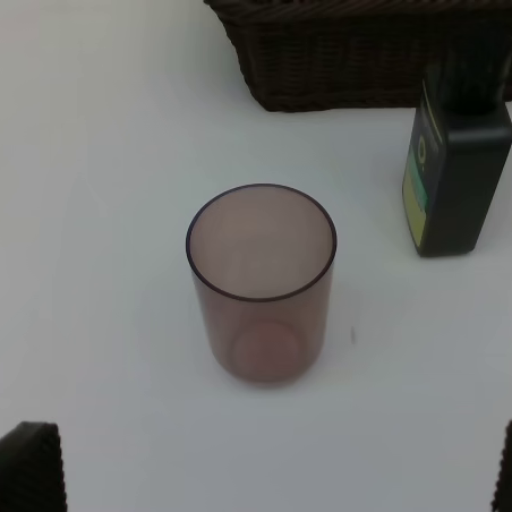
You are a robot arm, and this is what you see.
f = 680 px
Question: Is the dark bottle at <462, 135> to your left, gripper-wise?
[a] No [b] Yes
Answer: [a]

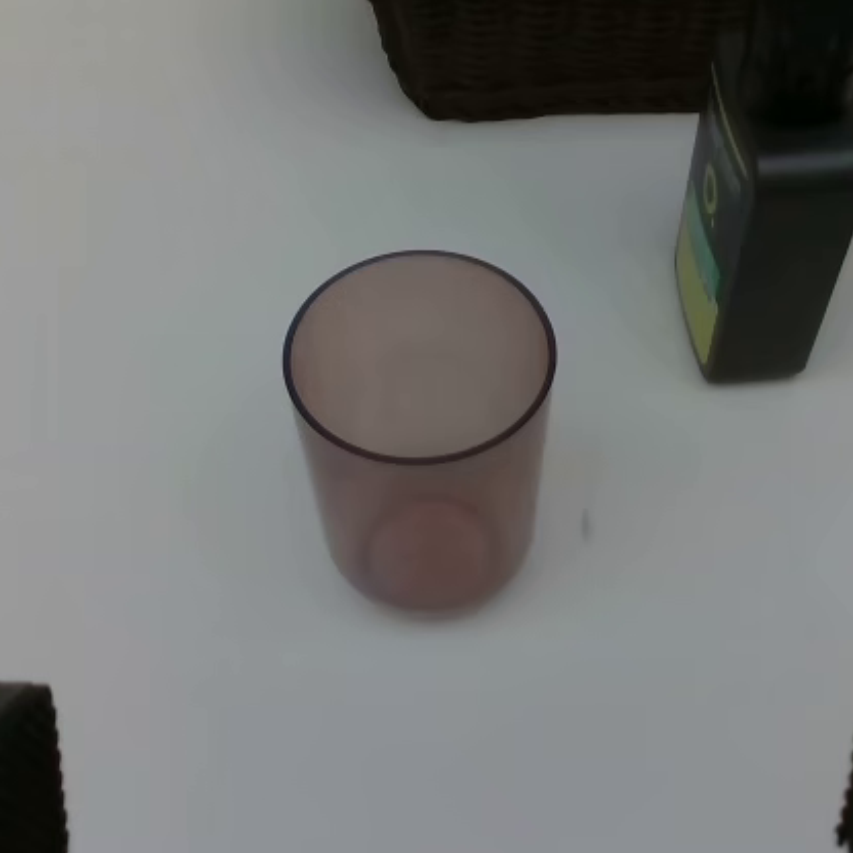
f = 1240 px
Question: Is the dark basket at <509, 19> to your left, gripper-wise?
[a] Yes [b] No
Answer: [b]

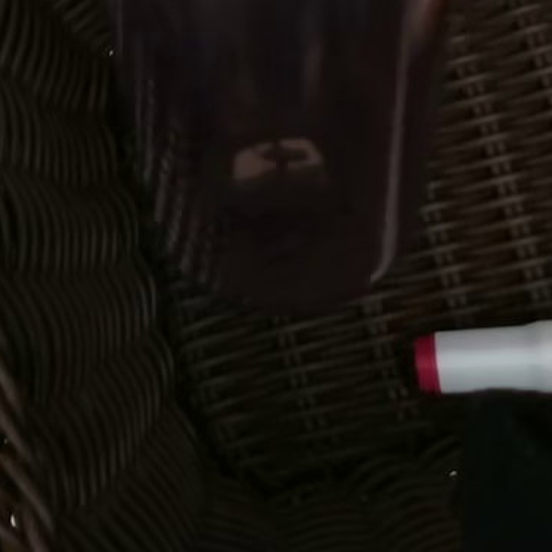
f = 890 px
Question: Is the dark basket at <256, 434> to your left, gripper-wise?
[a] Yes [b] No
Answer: [b]

